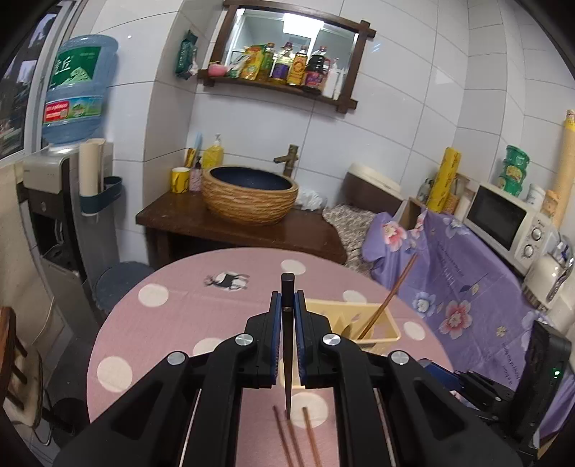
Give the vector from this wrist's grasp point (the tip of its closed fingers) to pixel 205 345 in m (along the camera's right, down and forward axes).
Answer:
(-0.146, 0.151, 0.212)

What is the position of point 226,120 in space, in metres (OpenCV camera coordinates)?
(-0.299, -0.589, 0.930)

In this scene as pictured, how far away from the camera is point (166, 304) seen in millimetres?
393

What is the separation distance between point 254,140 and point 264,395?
3.369ft

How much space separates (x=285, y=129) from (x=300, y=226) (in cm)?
49.3

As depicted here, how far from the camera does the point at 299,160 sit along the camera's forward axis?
1.051 m

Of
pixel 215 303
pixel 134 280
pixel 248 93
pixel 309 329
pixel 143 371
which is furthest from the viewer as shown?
pixel 248 93

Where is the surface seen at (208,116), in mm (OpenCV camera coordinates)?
(-390, -613, 910)

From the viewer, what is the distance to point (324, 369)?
0.229 feet

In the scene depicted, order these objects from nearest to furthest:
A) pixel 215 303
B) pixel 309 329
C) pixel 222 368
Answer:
pixel 222 368, pixel 309 329, pixel 215 303

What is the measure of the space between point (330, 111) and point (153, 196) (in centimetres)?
89.9

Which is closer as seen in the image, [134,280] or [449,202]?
[134,280]

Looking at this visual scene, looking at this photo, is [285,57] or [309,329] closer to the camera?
[309,329]

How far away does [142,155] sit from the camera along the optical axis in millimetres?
615

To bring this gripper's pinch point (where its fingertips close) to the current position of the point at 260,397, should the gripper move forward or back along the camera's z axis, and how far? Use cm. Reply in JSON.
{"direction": "forward", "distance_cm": 15.2}

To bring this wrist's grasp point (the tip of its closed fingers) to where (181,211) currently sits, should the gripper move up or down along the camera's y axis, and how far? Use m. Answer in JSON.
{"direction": "up", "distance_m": 0.150}

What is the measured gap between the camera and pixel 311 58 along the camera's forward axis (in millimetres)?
719

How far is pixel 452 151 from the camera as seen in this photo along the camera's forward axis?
0.817 m

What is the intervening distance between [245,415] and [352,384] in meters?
0.299

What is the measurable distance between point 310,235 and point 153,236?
2.138 feet

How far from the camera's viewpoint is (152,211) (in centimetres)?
71.1

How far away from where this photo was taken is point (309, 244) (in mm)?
766

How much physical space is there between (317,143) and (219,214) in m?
0.609

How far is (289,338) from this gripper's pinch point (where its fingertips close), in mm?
27

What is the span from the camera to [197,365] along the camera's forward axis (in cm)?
6.7

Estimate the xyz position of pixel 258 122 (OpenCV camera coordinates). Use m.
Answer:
(-0.140, -0.572, 0.948)

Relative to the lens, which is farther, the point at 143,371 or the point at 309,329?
the point at 143,371
